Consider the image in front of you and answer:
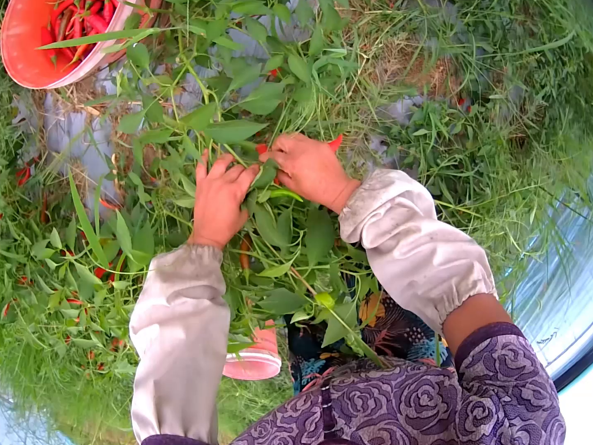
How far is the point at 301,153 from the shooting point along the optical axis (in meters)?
0.348

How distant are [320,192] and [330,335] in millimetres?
217

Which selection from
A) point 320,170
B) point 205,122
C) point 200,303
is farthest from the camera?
point 320,170

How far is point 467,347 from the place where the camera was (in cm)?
19.5

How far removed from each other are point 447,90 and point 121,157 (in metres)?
1.047

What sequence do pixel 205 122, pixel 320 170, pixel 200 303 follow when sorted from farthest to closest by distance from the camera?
pixel 320 170 > pixel 200 303 > pixel 205 122

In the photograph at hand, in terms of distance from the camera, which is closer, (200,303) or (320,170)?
(200,303)

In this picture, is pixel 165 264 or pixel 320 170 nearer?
pixel 165 264

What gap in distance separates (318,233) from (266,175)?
0.394 feet

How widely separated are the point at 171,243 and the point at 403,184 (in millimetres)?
424

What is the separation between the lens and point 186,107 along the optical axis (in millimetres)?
614

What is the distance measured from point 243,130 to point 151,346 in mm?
286

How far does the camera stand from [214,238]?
1.174ft

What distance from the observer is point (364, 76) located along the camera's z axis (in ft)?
2.196

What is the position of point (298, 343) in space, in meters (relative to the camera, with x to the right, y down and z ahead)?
(0.008, 0.320, 0.619)

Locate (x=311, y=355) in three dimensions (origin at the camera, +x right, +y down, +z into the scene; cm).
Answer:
(4.0, 32.9, 56.8)

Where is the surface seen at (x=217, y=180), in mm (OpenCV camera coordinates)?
(-115, -63, 356)

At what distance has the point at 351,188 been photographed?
0.356 metres

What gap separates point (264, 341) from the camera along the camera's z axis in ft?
3.442

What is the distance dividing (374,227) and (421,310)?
13.3 centimetres

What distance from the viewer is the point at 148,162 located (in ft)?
2.240

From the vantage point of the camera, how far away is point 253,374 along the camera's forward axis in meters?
1.134
